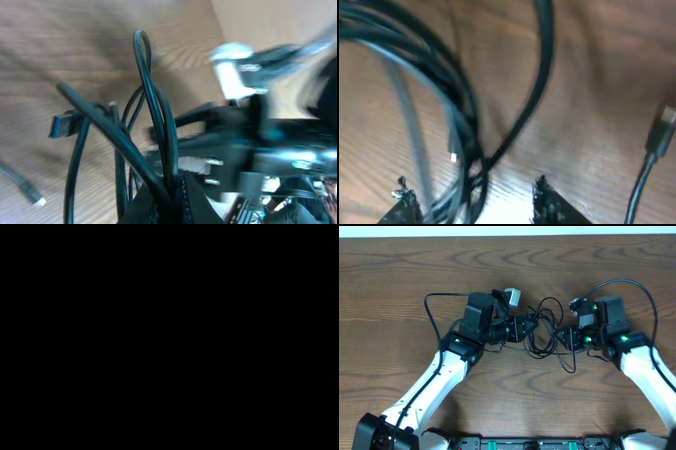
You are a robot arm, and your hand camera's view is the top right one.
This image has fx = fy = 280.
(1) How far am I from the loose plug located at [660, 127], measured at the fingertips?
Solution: It measures 0.140 m.
